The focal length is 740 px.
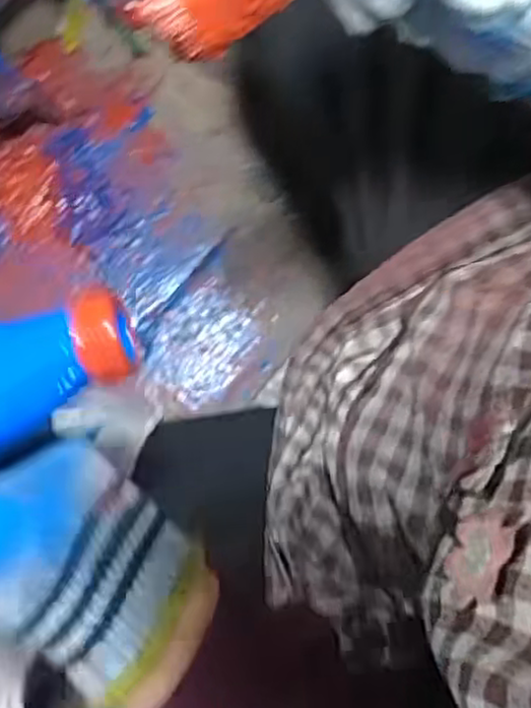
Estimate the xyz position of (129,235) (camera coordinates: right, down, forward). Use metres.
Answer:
(-0.157, -0.137, 0.831)

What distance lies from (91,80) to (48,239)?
0.20m

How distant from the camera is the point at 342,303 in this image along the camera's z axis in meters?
0.52

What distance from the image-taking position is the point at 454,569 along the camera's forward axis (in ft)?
0.97

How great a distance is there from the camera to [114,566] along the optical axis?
0.848ft

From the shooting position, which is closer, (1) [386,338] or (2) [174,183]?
(1) [386,338]

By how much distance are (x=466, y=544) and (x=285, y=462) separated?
17.7 centimetres

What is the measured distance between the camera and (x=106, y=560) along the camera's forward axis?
25.8cm

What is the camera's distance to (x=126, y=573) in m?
0.26

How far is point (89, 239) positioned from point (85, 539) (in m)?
0.62

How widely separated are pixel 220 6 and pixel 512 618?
0.768ft

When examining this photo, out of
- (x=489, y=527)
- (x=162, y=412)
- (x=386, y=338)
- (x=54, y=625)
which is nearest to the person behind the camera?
(x=54, y=625)

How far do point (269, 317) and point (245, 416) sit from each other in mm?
329

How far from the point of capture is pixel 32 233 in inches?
32.16

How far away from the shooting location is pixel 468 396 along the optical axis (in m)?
0.41

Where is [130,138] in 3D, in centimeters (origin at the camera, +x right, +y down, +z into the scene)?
(-16.0, -25.5, 84.4)

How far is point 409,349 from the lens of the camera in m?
0.45

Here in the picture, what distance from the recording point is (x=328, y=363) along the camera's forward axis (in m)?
0.51

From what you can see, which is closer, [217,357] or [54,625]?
[54,625]

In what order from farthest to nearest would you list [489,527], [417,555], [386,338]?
[386,338] > [417,555] > [489,527]

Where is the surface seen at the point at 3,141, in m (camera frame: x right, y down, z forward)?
(-0.304, -0.246, 0.813)

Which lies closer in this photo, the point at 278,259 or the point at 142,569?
the point at 142,569

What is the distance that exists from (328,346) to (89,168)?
0.45m
